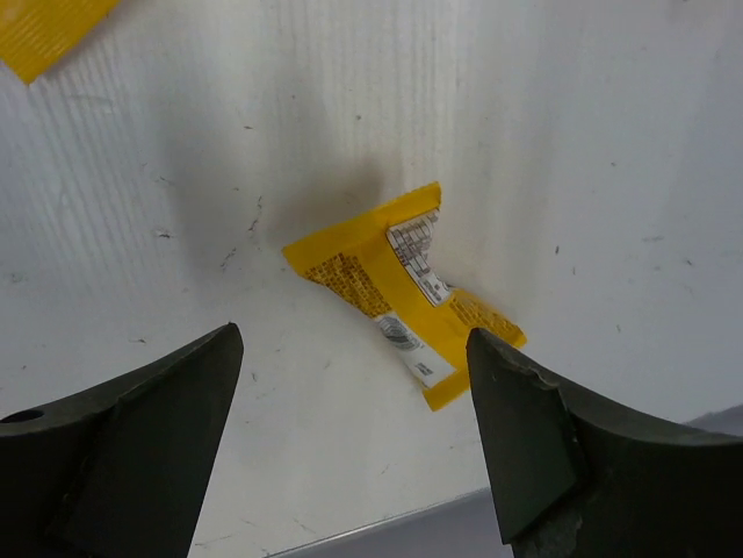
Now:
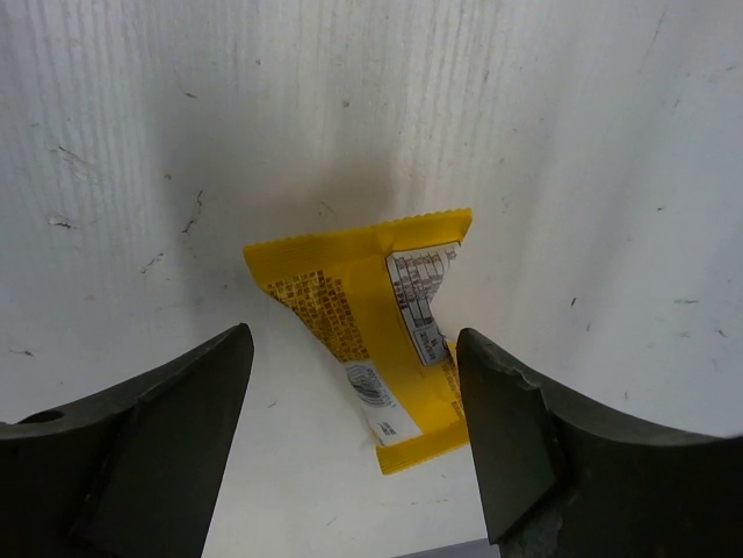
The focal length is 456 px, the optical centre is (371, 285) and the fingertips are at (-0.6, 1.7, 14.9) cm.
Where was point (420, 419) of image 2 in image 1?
[448, 355]
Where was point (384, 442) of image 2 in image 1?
[427, 384]
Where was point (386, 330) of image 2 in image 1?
[398, 285]
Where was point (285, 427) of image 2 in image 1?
[339, 384]
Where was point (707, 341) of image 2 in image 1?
[678, 271]
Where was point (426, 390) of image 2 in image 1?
[444, 328]
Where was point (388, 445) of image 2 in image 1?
[431, 387]
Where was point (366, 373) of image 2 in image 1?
[393, 323]
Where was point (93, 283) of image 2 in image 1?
[186, 278]
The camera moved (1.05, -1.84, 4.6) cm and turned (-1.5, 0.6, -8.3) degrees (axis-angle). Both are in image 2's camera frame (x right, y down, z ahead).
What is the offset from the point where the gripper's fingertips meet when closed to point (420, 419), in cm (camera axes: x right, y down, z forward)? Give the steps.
Match in image 1: (448, 355)
Lens distortion: small
Without the rotation = (448, 355) rotated by (1.5, -0.6, 8.3) degrees = (433, 353)
Parallax in y = 353 − 419 = -66 px
Pixels from centre = 353 − 285 = 68 px
Depth = (focal length × move down − pixels from centre × move ahead) ÷ parallax = (456 × (-1.84) − 68 × 4.6) ÷ (-66) = (-839.04 − 312.8) ÷ (-66) = -1151.84 ÷ (-66) = 17.5 cm
Right of the camera = (x − centre x) × depth ÷ focal length = (420 − 371) × 17.5 ÷ 456 = 1.9 cm
Down from the camera = (y − centre y) × depth ÷ focal length = (419 − 285) × 17.5 ÷ 456 = 5.1 cm
Offset = (right, down, depth) − fingertips = (1.9, 5.1, 17.5) − (-0.6, 1.7, 14.9) = (2.5, 3.4, 2.6) cm
Would the fingertips close on that exact spot? no
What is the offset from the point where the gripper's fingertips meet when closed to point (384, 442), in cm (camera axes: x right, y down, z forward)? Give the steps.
Match in image 1: (427, 384)
Lens distortion: small
Without the rotation = (427, 384) rotated by (1.5, -0.6, 8.3) degrees = (408, 378)
Parallax in y = 378 − 442 = -64 px
Pixels from centre = 378 − 285 = 93 px
Depth = (focal length × move down − pixels from centre × move ahead) ÷ parallax = (456 × (-1.84) − 93 × 4.6) ÷ (-64) = (-839.04 − 427.8) ÷ (-64) = -1266.84 ÷ (-64) = 19.8 cm
Right of the camera = (x − centre x) × depth ÷ focal length = (384 − 371) × 19.8 ÷ 456 = 0.6 cm
Down from the camera = (y − centre y) × depth ÷ focal length = (442 − 285) × 19.8 ÷ 456 = 6.8 cm
Offset = (right, down, depth) − fingertips = (0.6, 6.8, 19.8) − (-0.6, 1.7, 14.9) = (1.2, 5.1, 4.9) cm
Would the fingertips close on that exact spot? no
